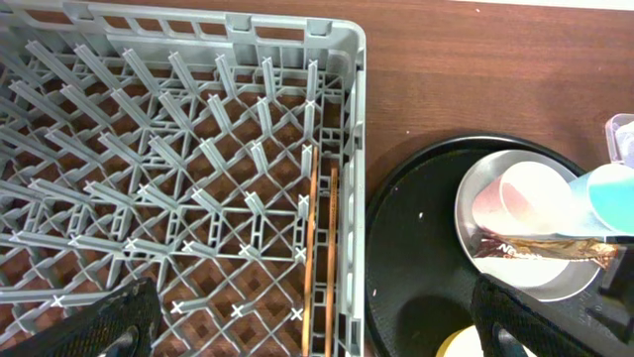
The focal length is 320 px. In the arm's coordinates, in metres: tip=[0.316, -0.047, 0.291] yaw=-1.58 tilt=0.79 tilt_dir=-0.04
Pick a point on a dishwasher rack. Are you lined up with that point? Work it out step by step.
Dishwasher rack: pixel (358, 149)
Where the gripper would land, going straight down: (305, 292)
Error right in the picture ~ 0.050 m
Error up in the picture ~ 0.138 m
Picture right, in the arm's axes = (cos(yaw), sin(yaw)) = (cos(-1.58), sin(-1.58)) = (-0.009, -1.000)
Picture up, in the arm's axes = (-sin(yaw), cos(yaw)) = (1.000, -0.009)
Move = error right * picture right + error up * picture up = 0.050 * (-0.009, -1.000) + 0.138 * (1.000, -0.009) = (0.138, -0.051) m
Goal = tip + move = (0.316, -0.047) + (0.138, -0.051) = (0.454, -0.098) m
Distance to move = sqrt(0.138**2 + (-0.051)**2) = 0.147 m
Lined up (within 0.02 m)? 0.147 >= 0.02, so no
